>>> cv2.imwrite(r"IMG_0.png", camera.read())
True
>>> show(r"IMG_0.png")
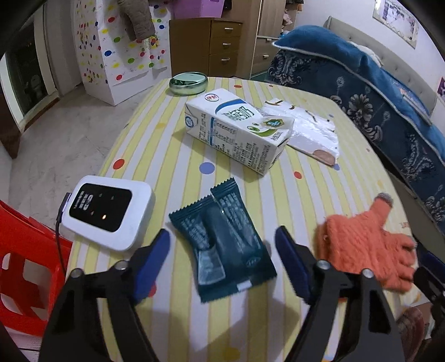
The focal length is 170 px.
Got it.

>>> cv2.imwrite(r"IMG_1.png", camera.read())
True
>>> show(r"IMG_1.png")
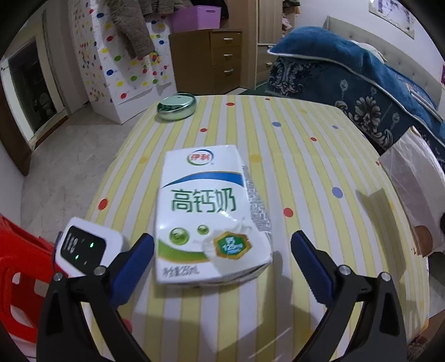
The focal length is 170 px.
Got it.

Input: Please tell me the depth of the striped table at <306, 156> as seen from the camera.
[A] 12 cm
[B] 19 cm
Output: [B] 19 cm
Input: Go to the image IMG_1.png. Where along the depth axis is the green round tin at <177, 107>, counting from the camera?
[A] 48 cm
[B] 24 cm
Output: [B] 24 cm
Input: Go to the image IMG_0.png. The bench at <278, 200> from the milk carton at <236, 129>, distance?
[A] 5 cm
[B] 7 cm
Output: [B] 7 cm
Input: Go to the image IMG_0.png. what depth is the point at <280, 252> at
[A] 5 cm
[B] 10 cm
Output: [B] 10 cm
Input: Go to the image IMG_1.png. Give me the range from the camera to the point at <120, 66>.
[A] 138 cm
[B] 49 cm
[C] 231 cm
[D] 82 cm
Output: [D] 82 cm
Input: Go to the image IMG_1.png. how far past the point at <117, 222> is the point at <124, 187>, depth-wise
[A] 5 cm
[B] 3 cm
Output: [B] 3 cm
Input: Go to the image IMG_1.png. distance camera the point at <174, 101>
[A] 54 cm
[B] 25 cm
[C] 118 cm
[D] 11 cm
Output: [B] 25 cm
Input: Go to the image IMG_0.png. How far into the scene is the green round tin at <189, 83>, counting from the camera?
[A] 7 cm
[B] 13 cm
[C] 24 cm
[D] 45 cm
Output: [C] 24 cm
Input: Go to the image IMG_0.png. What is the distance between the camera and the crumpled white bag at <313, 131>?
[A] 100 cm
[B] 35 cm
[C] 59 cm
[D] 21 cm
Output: [D] 21 cm
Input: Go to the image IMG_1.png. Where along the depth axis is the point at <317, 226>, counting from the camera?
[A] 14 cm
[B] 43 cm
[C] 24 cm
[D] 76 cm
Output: [A] 14 cm
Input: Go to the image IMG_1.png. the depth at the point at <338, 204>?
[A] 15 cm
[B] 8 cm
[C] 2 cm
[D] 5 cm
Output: [A] 15 cm
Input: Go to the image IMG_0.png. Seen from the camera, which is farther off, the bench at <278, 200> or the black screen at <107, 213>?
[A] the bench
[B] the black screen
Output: [A] the bench
